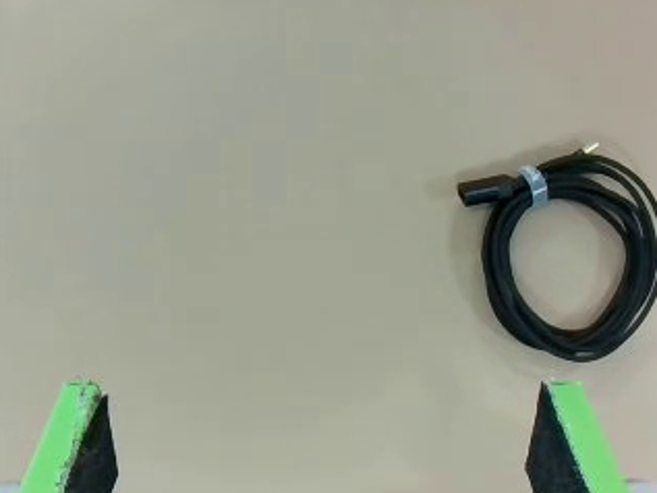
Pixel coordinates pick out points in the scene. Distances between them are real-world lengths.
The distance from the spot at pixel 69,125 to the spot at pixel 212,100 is 8.7 centimetres.
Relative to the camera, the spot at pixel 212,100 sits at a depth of 44.1 centimetres.
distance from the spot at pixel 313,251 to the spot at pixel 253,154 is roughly 6.7 centimetres
